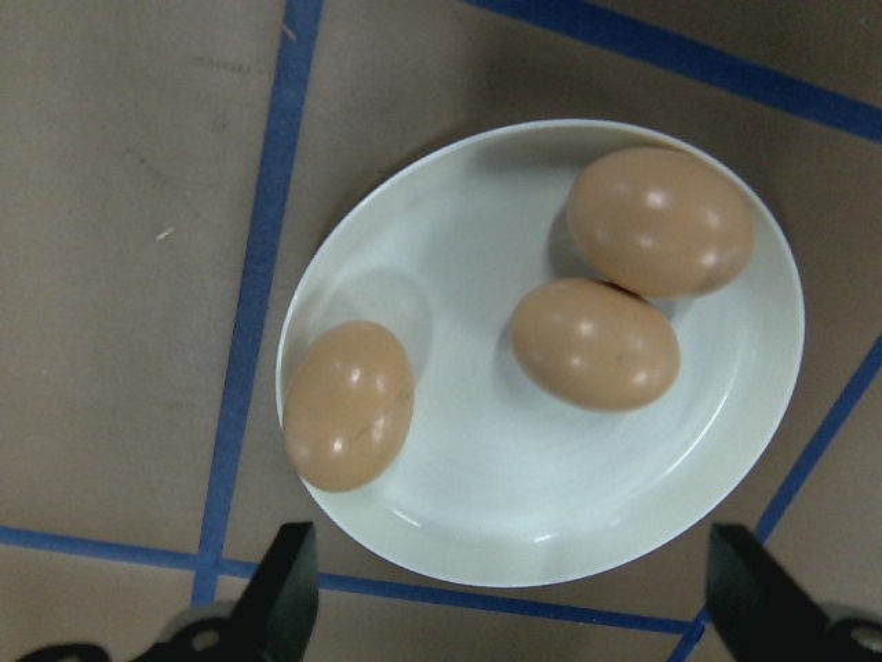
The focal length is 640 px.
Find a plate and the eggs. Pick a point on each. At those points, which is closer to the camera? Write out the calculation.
Plate: pixel (715, 454), depth ~ 25.4 cm
Eggs: pixel (597, 344), depth ~ 18.9 cm
Compare the depths: 18.9 < 25.4
Answer: eggs
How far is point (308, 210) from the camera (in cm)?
20.6
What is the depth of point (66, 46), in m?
0.178
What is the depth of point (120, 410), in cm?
23.4
